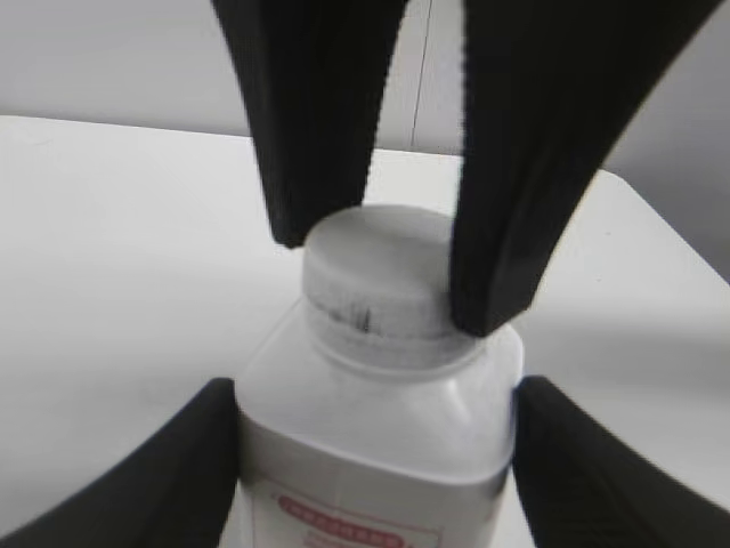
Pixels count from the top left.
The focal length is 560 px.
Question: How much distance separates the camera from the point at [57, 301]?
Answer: roughly 28.9 cm

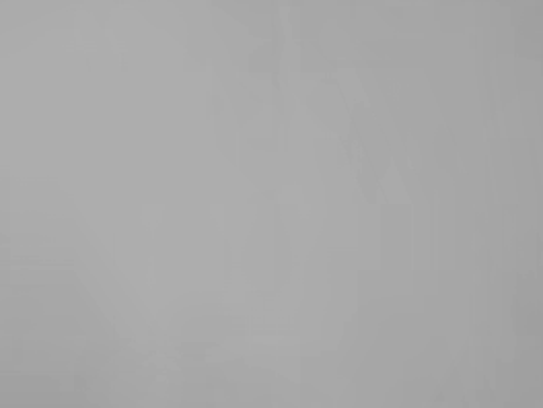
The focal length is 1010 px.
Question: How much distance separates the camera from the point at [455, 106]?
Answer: roughly 53.2 cm

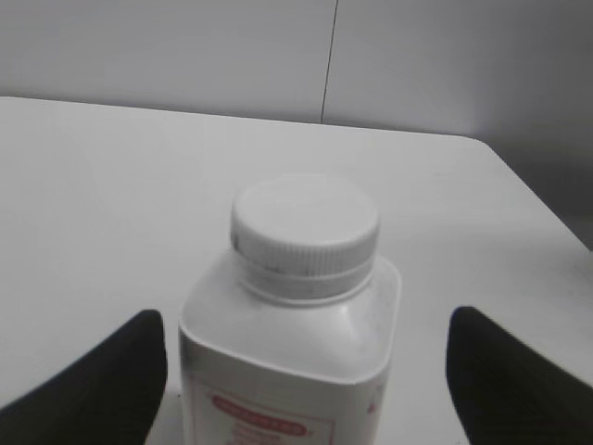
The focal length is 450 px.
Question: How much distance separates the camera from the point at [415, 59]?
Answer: roughly 50.4 cm

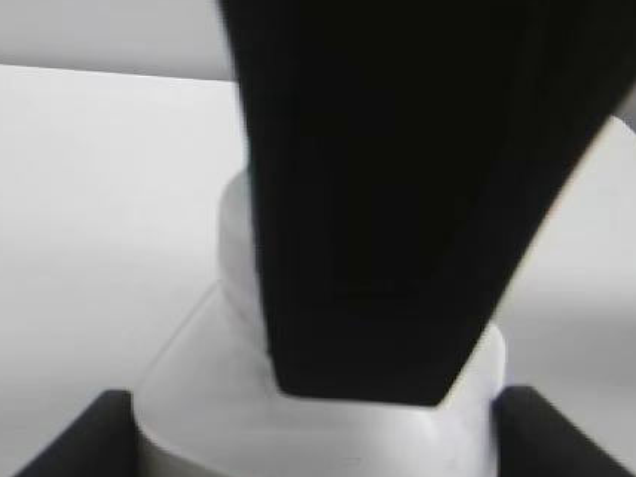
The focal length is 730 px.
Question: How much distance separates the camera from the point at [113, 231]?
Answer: roughly 34.0 cm

